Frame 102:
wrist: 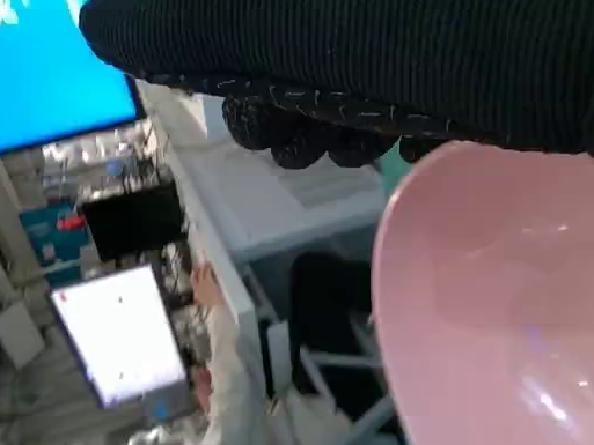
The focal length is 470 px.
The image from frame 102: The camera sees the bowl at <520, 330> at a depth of 19.3 cm.
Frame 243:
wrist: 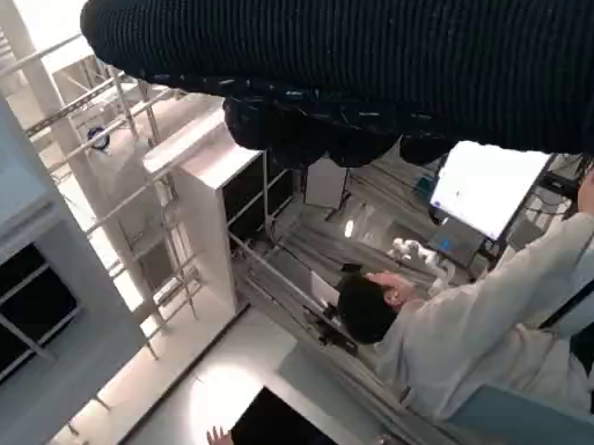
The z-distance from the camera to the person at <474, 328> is 103.4 cm.
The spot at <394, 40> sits 6.4 cm from the camera.
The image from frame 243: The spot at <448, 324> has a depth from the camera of 107.1 cm.
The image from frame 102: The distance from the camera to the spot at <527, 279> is 18.5 cm.
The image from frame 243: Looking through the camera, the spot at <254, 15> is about 7.1 cm away.
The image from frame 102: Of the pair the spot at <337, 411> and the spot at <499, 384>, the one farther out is the spot at <337, 411>.
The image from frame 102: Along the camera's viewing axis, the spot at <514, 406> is 19.5 cm out.
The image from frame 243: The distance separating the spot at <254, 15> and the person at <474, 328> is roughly 107.6 cm.
